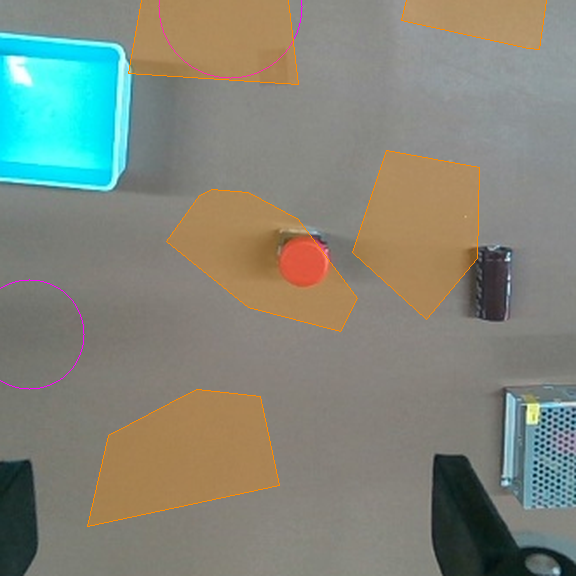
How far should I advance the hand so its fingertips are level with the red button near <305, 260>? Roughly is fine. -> 35 centimeters
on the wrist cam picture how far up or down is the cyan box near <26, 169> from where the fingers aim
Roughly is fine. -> 7 centimeters up
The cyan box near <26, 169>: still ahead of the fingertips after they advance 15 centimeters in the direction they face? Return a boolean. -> True
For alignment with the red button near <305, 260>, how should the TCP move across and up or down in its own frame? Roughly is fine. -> 3 centimeters right; 0 centimeters up
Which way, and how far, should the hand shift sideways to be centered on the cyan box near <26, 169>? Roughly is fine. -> 19 centimeters left
